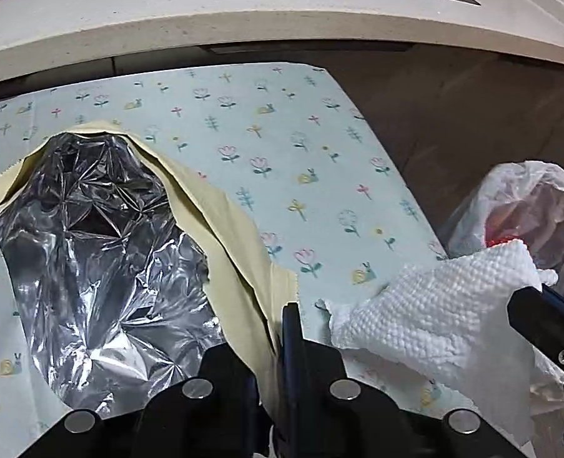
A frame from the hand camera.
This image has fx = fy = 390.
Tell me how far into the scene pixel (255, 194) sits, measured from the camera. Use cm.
roughly 30.5 centimeters
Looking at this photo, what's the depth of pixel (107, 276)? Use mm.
roughly 123 millimeters
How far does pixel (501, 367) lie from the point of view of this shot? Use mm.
roughly 154 millimeters
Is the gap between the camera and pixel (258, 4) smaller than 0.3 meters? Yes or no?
no
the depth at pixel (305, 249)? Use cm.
roughly 28.0 centimeters
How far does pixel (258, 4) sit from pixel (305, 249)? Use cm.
roughly 29.5 centimeters
